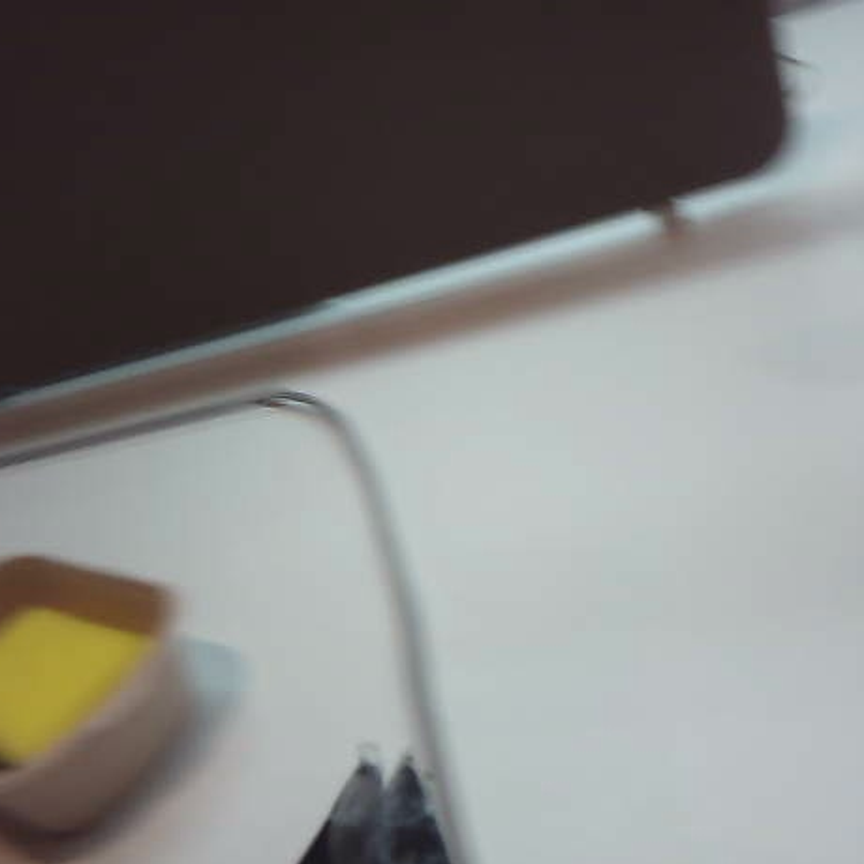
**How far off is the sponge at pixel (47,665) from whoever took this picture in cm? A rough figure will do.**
38 cm.

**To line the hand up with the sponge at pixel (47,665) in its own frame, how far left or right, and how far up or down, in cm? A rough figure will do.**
Left by 18 cm, down by 20 cm.

